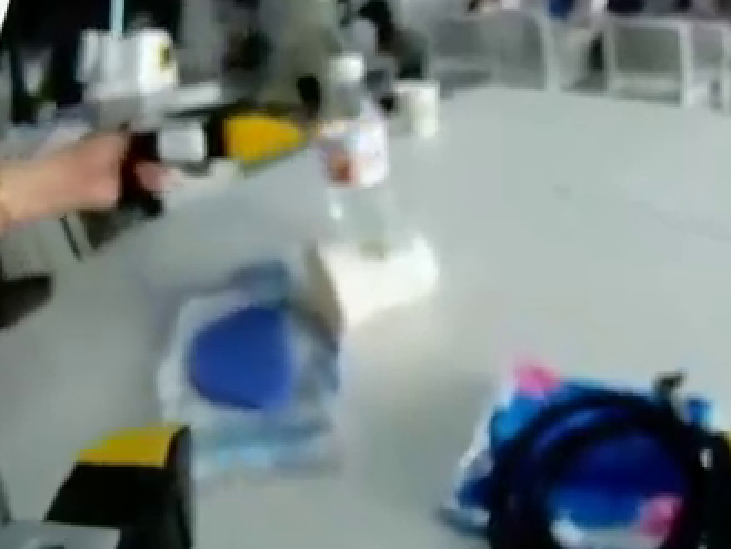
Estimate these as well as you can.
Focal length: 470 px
The white box located at <374, 276> lies at roughly 319 millimeters from the camera.
The 3D distance between the white box located at <374, 276> and the bottle located at <356, 163> comes to 136 millimeters.
For pixel <181, 467> versus the bottle located at <356, 163>, the deeper object is the bottle located at <356, 163>.
Pixel <469, 14> sits 2387 millimeters from the camera.
The straight-line distance between pixel <347, 76> and pixel <181, 467> is 361 millimeters.
From the viewpoint of this photo, pixel <169, 67> is 338 millimeters away.
